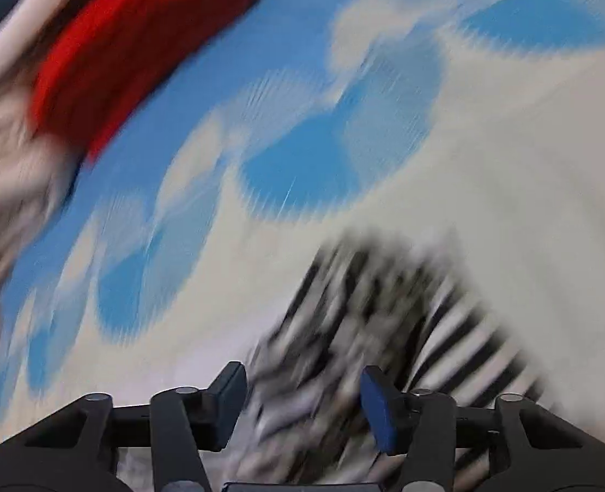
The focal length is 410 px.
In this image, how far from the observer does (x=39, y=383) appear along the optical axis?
565mm

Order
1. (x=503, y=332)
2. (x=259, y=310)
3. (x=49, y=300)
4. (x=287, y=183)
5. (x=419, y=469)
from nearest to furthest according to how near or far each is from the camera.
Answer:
(x=419, y=469), (x=503, y=332), (x=259, y=310), (x=287, y=183), (x=49, y=300)

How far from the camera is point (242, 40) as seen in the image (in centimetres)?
65.1

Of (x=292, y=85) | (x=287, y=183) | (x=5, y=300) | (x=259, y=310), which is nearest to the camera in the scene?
(x=259, y=310)

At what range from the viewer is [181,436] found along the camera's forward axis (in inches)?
2.80

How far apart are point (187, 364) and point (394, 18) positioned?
0.432m

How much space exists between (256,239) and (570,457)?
0.334 m

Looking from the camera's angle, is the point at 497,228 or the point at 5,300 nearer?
the point at 497,228

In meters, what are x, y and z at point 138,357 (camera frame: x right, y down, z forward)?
(-0.180, 0.119, 0.408)

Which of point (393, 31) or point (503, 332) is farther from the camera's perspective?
point (393, 31)

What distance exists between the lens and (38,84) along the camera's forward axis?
725 millimetres

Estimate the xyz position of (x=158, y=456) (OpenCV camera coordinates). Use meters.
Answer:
(-0.026, 0.037, 0.063)

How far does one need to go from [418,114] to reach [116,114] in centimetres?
73.9

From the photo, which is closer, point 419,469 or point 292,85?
point 419,469

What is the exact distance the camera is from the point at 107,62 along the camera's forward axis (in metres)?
0.710

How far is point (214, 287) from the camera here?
379mm

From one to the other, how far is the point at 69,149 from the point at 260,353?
81.0 cm

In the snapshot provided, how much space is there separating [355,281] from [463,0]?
0.333 m

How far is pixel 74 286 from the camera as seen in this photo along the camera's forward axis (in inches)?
24.01

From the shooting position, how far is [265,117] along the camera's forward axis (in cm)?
46.9

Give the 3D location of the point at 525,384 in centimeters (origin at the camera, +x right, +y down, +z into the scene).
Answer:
(12.0, 7.2, 18.6)

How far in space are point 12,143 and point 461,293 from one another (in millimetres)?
1029

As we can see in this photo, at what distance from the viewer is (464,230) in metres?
0.252
